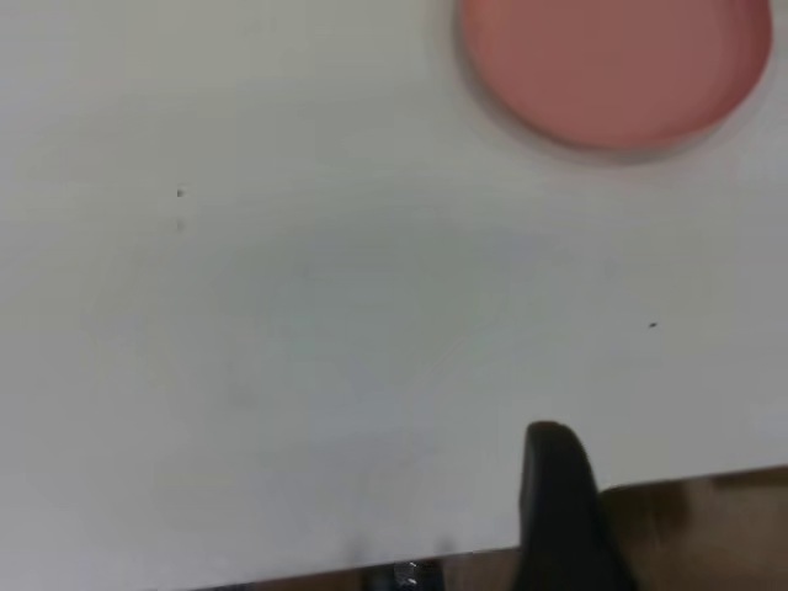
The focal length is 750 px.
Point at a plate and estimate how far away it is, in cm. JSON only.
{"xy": [616, 68], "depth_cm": 46.2}
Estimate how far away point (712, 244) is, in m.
0.43
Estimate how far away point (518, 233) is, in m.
0.43
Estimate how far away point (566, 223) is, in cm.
42.9
